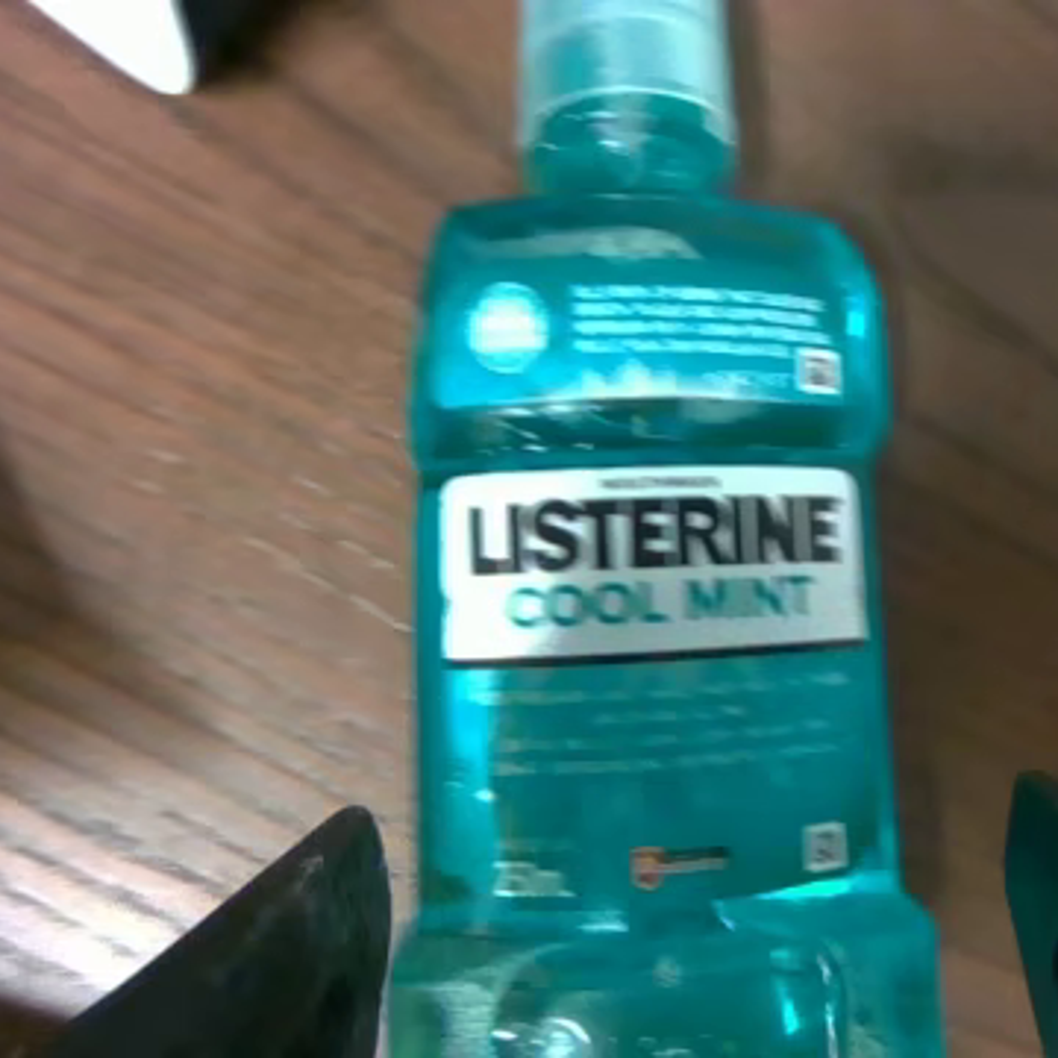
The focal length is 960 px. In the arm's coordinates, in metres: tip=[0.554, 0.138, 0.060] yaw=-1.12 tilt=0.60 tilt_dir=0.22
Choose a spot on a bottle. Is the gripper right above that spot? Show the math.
Bottle: pixel (665, 915)
Where the gripper would land: (644, 845)
Gap right in the image ≈ 0.003 m
Gap up in the image ≈ -0.008 m
Image right, in the arm's axes = (cos(yaw), sin(yaw)) = (cos(-1.12), sin(-1.12)) = (0.436, -0.900)
Image up, in the arm's axes = (-sin(yaw), cos(yaw)) = (0.900, 0.436)
Move = gap right · image right + gap up · image up = 0.003 · (0.436, -0.900) + (-0.008) · (0.900, 0.436) = (-0.006, -0.006) m
Target = tip + move = (0.554, 0.138) + (-0.006, -0.006) = (0.548, 0.132) m
Length of the move = √((-0.006)² + (-0.006)²) = 0.008 m
Lined up (within 0.02 m)? 0.008 < 0.02, so yes
